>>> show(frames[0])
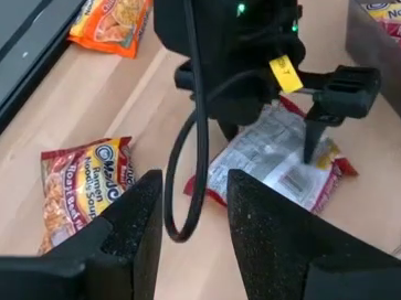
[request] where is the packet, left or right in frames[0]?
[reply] Left
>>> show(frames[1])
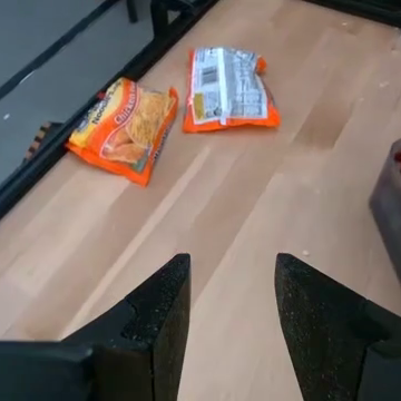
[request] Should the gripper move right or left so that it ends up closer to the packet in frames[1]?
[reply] Left
